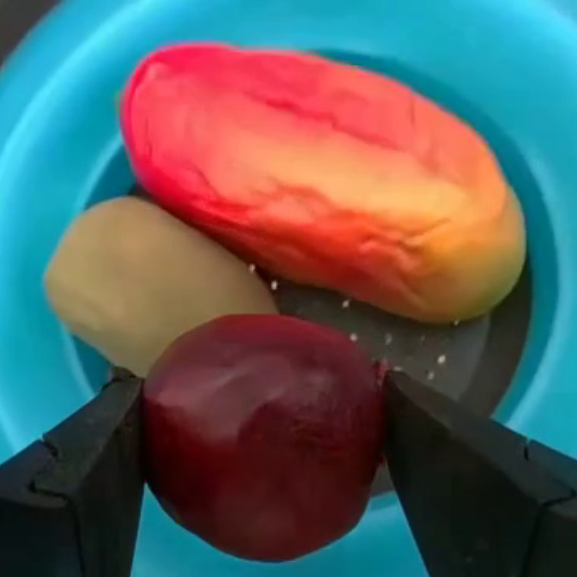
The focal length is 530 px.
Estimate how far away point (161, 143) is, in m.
0.139
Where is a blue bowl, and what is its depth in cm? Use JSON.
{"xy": [576, 76], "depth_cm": 12.1}
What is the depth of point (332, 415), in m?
0.094
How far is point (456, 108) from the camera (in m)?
0.147
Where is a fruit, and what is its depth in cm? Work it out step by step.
Position in the image: (303, 157)
Opposite edges: (121, 107), (524, 239)
Span in pixels = √((524 − 121)² + (239 − 107)²) = 424 px
Physical span ≈ 11.1 cm
Distance = focal length × physical span ÷ span in pixels = 530 × 11.1 ÷ 424 = 13.9 cm
